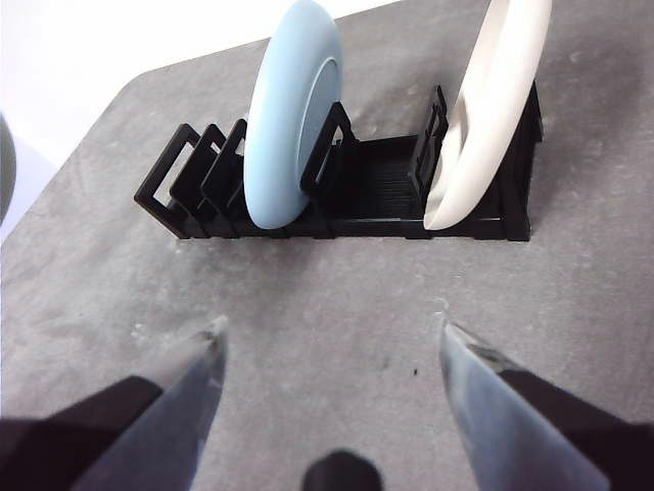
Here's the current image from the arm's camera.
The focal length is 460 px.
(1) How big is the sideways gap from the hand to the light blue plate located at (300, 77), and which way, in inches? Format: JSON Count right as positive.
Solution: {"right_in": -0.9}
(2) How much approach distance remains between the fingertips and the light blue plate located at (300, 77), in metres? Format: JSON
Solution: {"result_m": 0.238}
